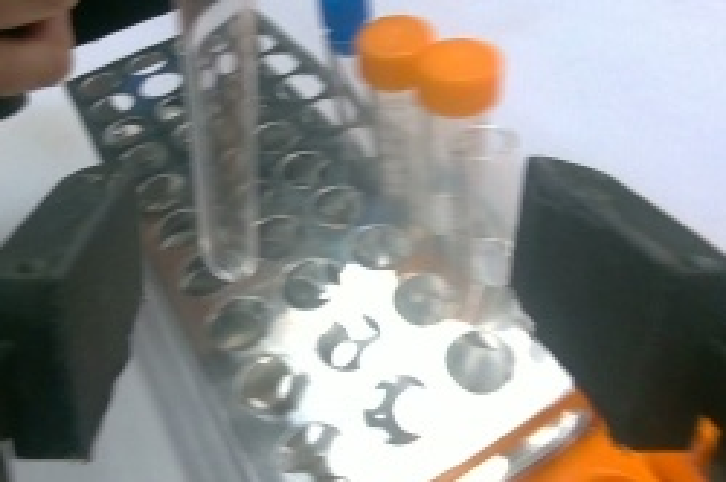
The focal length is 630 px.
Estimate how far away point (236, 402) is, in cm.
16.0
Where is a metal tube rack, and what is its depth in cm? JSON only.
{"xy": [323, 341], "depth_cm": 16.7}
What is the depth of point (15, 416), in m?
0.071
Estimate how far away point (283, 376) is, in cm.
16.3
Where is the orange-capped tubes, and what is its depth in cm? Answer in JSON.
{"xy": [425, 79], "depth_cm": 15.6}
